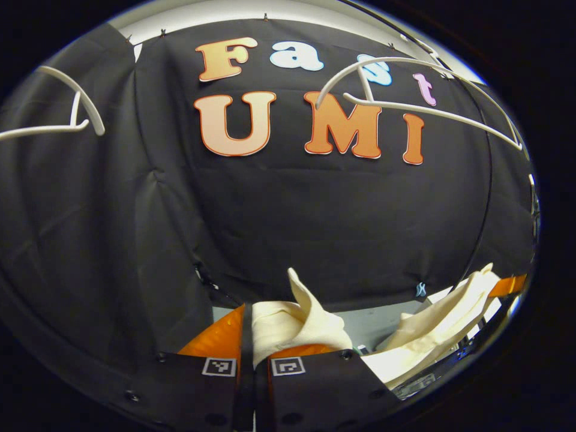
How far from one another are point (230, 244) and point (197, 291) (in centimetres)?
41.7

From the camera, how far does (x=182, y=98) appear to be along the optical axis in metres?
0.601

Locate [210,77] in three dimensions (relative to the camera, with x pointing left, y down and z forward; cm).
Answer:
(28.8, -68.5, 56.6)

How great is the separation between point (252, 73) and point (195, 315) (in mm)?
1453

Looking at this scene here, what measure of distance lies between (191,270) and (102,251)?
612 mm

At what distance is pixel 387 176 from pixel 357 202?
21.9 cm

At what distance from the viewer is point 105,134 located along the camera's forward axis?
0.382 m

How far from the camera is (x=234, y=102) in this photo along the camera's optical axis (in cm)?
64.2

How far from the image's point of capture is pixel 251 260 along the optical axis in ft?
3.232

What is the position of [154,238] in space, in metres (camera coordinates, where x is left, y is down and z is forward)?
(0.582, 0.114, 0.692)

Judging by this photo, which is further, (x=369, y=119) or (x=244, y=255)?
(x=244, y=255)

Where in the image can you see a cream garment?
[297,318]

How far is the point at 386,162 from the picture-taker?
2.685 ft

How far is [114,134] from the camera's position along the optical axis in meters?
0.429

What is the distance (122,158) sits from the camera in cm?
49.9

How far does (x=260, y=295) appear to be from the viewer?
43.97 inches

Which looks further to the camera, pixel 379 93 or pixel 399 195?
pixel 399 195

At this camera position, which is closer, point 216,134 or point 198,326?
point 216,134
